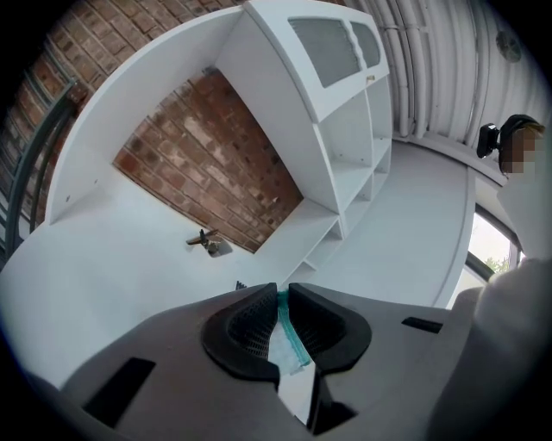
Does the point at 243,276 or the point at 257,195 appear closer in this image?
the point at 243,276

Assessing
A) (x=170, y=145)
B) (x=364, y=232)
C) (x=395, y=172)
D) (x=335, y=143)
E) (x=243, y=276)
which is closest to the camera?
(x=170, y=145)

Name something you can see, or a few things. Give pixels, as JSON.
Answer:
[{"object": "teal band", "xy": [290, 344]}]

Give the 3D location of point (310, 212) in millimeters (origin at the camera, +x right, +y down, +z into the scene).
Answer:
(152, -40, 643)

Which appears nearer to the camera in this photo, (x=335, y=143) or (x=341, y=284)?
(x=335, y=143)

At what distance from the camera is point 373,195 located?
0.790 metres

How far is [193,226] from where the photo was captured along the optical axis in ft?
1.409

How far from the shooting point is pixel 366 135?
451 mm

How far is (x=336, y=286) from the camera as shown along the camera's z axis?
765 millimetres

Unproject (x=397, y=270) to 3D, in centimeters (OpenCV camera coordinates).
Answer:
(74.2, 32.1, 63.0)

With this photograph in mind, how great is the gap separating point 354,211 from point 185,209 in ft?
3.082

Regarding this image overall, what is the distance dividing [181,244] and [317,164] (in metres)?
0.524

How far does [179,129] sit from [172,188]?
208 mm

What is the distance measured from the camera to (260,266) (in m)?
0.622

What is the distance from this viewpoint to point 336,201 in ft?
1.610

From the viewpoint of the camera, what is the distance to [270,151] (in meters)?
0.556

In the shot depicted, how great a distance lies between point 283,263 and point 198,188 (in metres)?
0.478

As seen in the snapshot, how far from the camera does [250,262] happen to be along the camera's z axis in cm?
66.3
